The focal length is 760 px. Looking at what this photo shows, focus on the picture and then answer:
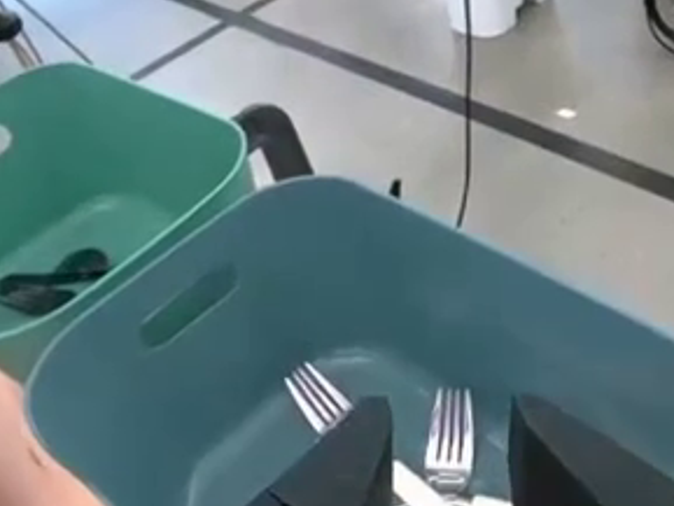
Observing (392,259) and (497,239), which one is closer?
(392,259)

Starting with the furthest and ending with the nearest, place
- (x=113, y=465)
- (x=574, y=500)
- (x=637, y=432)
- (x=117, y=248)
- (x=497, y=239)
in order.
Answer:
1. (x=497, y=239)
2. (x=117, y=248)
3. (x=113, y=465)
4. (x=637, y=432)
5. (x=574, y=500)

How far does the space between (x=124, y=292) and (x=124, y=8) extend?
3.167 m

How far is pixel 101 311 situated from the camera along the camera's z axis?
0.353 meters

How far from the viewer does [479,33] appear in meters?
2.352

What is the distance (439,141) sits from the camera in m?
2.034

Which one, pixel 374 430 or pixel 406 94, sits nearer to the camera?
pixel 374 430

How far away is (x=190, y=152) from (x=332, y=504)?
0.455 meters

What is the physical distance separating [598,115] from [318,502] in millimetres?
2008

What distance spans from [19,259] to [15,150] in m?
0.084

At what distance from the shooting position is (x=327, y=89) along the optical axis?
2.372m

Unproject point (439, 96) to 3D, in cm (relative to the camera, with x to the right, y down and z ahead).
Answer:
(30.0, -44.7, 217.7)

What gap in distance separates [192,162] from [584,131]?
1577 mm

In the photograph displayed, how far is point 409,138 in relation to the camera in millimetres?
2073

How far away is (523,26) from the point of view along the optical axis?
2.336 m

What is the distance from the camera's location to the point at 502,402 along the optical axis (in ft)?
1.208

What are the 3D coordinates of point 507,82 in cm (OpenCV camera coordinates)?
(48.9, -48.2, 213.9)

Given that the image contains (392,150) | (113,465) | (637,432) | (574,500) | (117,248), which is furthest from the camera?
(392,150)

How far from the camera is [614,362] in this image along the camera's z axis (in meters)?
0.285

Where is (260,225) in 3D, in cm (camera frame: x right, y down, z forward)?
(-3.8, -1.4, 38.6)

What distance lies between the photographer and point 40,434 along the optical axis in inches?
12.53

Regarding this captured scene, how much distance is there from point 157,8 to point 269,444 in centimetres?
304.5

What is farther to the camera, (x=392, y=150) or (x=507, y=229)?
(x=392, y=150)
